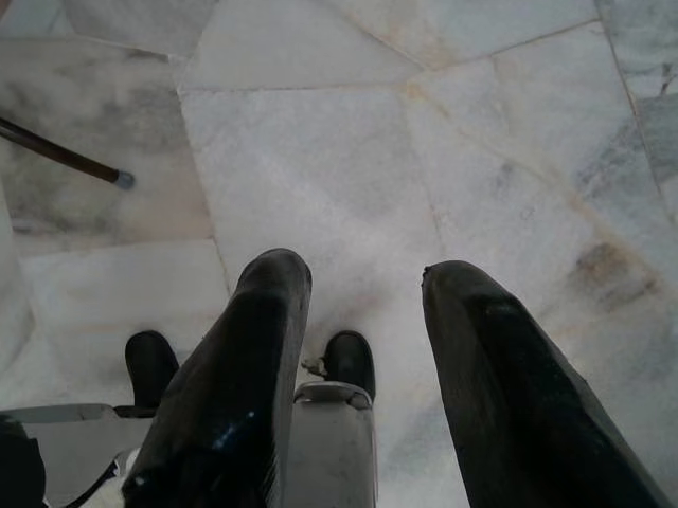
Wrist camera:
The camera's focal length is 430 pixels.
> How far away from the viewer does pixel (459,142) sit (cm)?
64.6
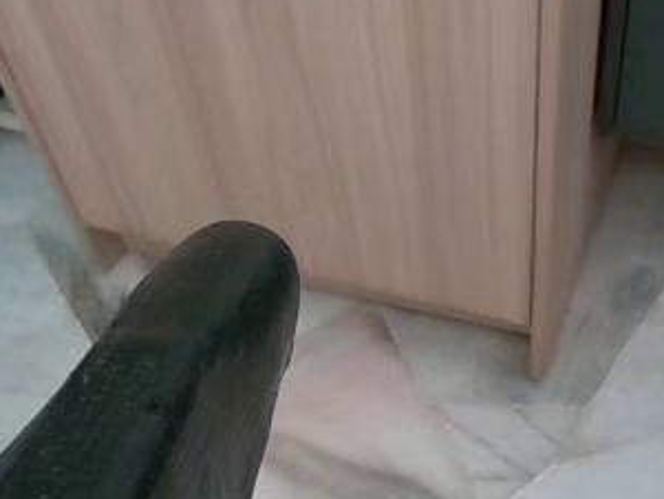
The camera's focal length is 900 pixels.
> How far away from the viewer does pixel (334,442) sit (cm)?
92.7
